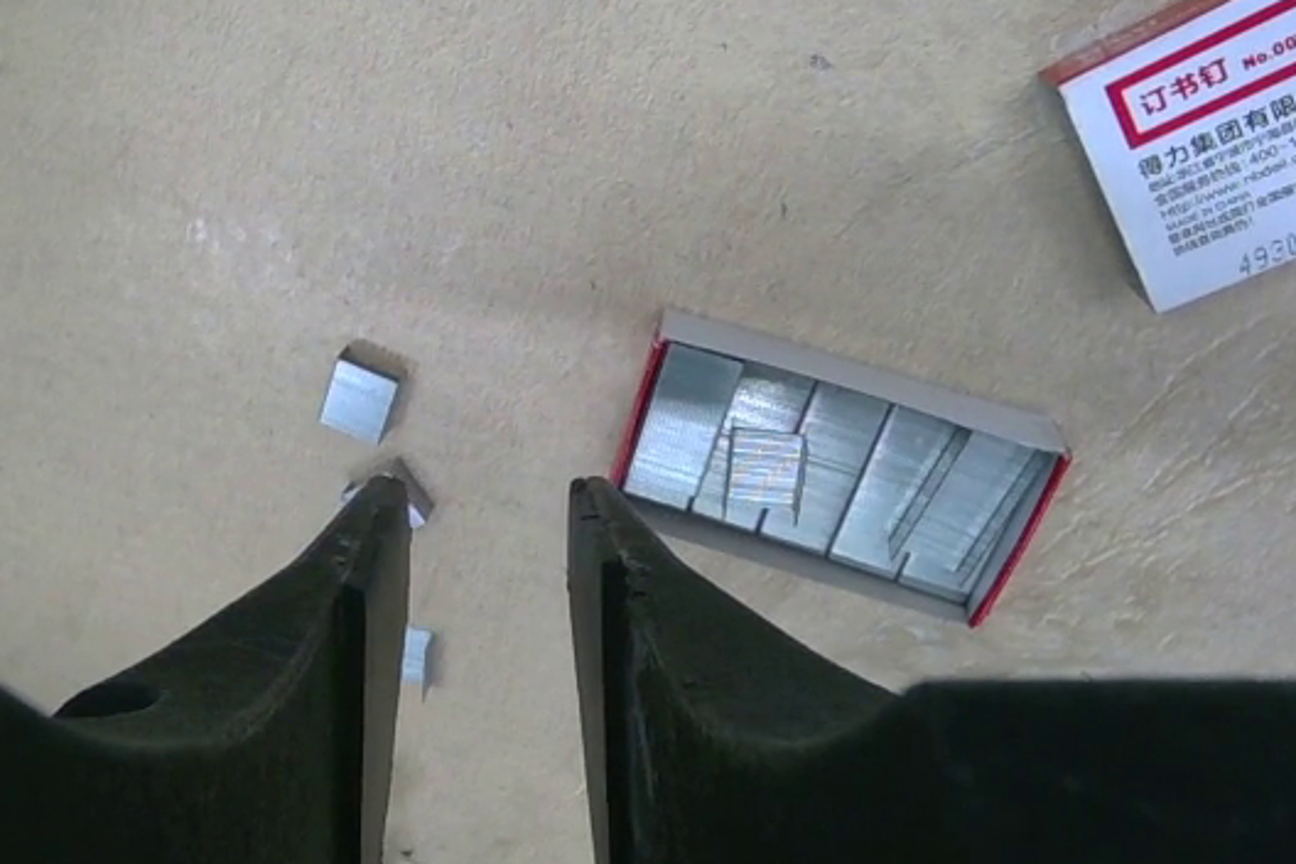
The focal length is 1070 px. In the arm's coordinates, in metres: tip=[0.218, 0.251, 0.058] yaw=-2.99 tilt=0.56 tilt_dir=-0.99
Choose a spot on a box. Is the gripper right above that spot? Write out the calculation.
Box: pixel (1292, 111)
Going straight down, the gripper lands at: (558, 371)
Error right in the picture ~ 0.100 m
Error up in the picture ~ 0.052 m
Picture right, in the arm's axes = (cos(yaw), sin(yaw)) = (cos(-2.99), sin(-2.99)) = (-0.989, -0.151)
Picture up, in the arm's axes = (-sin(yaw), cos(yaw)) = (0.151, -0.989)
Move = error right * picture right + error up * picture up = 0.100 * (-0.989, -0.151) + 0.052 * (0.151, -0.989) = (-0.091, -0.067) m
Target = tip + move = (0.218, 0.251) + (-0.091, -0.067) = (0.127, 0.184) m
Length of the move = sqrt((-0.091)**2 + (-0.067)**2) = 0.113 m
Lined up (within 0.02 m)? 0.113 >= 0.02, so no
